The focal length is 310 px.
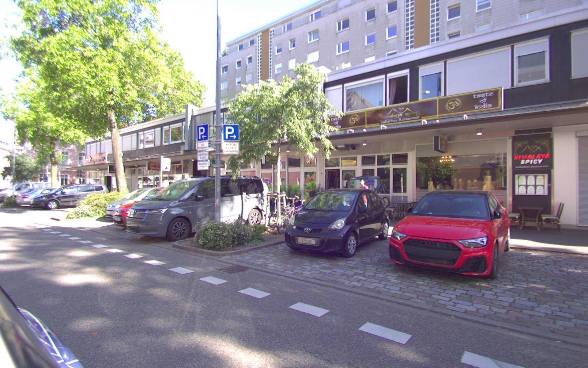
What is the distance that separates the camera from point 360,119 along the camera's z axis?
41.4 ft

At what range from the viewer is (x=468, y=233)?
16.1 ft

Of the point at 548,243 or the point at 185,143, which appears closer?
the point at 548,243

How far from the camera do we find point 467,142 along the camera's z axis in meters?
12.0

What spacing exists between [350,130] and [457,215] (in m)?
8.27

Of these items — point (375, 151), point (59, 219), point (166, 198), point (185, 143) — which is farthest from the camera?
point (185, 143)

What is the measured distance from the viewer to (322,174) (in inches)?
638

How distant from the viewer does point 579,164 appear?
32.8ft

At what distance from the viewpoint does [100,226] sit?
12.7m

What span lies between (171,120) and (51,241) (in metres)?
18.2

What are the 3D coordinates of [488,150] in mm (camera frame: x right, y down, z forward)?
(7559, -1210, 11597)

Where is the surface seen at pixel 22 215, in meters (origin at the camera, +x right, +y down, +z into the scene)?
(-16.06, 1.88, 18.40)

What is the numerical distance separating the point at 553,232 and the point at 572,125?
12.2 feet

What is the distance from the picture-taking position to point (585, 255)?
6506mm

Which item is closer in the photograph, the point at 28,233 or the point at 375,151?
the point at 28,233

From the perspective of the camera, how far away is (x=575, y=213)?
10009 millimetres

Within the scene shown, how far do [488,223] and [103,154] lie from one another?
38643 mm

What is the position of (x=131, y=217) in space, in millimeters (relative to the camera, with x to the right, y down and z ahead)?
(-4638, 982, 8980)

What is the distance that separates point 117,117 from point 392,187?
15.6 metres

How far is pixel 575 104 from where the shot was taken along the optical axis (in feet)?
33.0

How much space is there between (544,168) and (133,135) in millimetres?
31223

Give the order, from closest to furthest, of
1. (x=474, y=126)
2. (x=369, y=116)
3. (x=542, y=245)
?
1. (x=542, y=245)
2. (x=474, y=126)
3. (x=369, y=116)

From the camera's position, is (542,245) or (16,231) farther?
(16,231)
